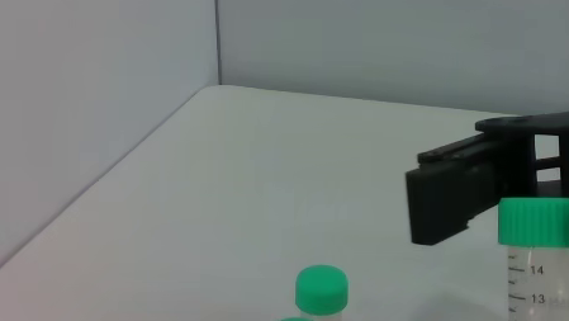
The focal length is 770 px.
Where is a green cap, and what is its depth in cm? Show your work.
Position in the image: (321, 284)
Edge pixels: (295, 290), (347, 290)
Span in pixels = 347 − 295 = 52 px
Real span ≈ 2.0 cm
Depth = focal length × real span ÷ span in pixels = 770 × 2.0 ÷ 52 = 29.6 cm
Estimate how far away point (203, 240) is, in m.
0.538
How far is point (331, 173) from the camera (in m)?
0.640
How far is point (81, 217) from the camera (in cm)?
55.3
